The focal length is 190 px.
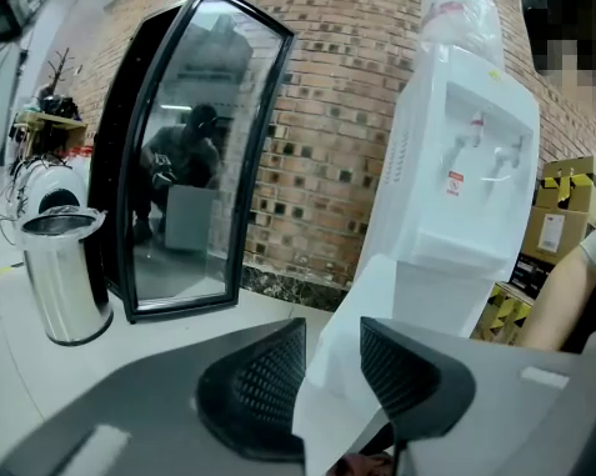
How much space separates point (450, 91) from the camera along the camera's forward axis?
8.56 inches

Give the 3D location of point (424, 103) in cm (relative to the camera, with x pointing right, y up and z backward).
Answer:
(22.1, 24.8, -24.3)

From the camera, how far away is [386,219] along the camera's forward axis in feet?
1.229

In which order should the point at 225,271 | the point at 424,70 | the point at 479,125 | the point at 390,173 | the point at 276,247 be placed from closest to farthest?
the point at 479,125, the point at 424,70, the point at 390,173, the point at 225,271, the point at 276,247

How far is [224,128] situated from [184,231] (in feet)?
1.097

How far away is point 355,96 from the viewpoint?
59.2 centimetres

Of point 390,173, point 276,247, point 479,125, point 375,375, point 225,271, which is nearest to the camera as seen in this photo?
point 375,375

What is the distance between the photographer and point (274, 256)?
2.620ft

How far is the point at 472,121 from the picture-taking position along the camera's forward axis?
0.203 meters

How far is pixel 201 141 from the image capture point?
1.605ft

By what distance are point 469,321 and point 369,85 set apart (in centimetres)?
86.6

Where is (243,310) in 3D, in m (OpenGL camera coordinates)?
(-0.213, -0.274, -0.701)

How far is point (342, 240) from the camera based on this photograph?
719 millimetres

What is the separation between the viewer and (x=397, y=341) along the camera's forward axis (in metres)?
0.067

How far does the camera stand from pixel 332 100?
616mm

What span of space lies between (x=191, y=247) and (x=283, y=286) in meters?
0.390

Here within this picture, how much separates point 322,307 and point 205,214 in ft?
1.908

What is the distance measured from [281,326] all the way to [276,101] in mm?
834

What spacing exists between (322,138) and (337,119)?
0.313 ft

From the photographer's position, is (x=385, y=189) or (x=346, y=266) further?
(x=346, y=266)

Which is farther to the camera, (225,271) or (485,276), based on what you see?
(225,271)

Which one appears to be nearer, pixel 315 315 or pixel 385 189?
pixel 385 189

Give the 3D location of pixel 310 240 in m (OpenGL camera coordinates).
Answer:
(0.049, -0.010, -0.749)
